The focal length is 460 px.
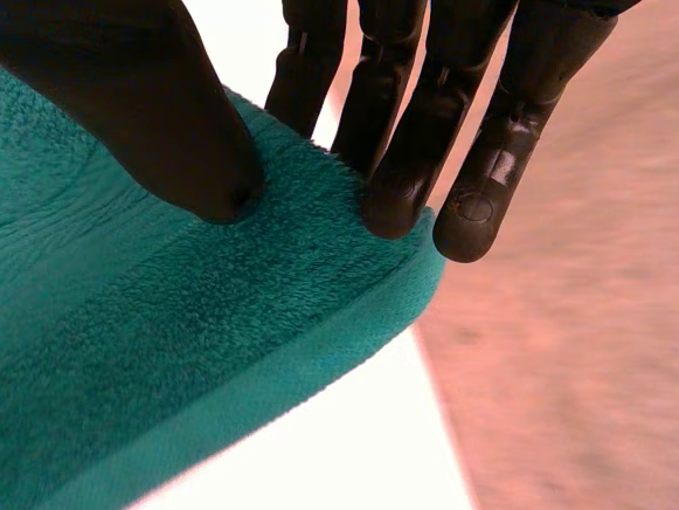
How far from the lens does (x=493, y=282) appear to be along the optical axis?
0.628 meters

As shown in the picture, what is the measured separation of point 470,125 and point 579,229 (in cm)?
20.7

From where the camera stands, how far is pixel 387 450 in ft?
1.610

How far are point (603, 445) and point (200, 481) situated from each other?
0.465m

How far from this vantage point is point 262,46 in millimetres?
658

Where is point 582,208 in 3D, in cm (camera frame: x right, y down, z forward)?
(30.1, -5.7, 57.8)

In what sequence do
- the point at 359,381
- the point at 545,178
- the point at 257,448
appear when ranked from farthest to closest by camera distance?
the point at 545,178 → the point at 359,381 → the point at 257,448

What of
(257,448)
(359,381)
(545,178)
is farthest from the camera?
(545,178)

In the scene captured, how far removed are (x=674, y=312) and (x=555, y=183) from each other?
19.9 cm

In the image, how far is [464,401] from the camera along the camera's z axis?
631 mm

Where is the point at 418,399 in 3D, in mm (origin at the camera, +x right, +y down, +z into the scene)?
(102, 186, 601)

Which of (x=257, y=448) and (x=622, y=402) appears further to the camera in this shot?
(x=622, y=402)

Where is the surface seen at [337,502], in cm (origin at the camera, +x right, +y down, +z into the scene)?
(-0.2, 21.2, 39.5)

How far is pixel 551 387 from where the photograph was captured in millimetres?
574

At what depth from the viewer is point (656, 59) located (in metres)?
0.552

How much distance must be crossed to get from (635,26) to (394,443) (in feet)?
1.891

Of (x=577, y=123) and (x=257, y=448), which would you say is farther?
(x=577, y=123)

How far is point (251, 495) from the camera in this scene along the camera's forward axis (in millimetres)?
327

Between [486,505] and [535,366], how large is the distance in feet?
0.628

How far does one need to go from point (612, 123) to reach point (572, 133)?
0.045m

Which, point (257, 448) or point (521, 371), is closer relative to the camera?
point (257, 448)

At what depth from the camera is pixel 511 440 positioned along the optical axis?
59.2cm

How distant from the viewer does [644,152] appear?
548 mm
